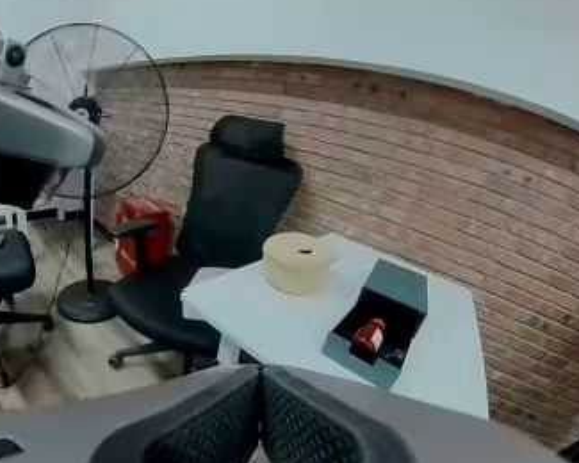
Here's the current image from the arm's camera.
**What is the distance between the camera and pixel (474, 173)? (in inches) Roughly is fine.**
36

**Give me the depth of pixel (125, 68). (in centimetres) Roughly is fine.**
96

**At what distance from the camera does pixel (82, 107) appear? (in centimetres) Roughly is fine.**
92

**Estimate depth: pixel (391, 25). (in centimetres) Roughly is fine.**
83

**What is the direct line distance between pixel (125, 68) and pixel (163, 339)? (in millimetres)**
1138

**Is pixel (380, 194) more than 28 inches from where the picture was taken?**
Yes

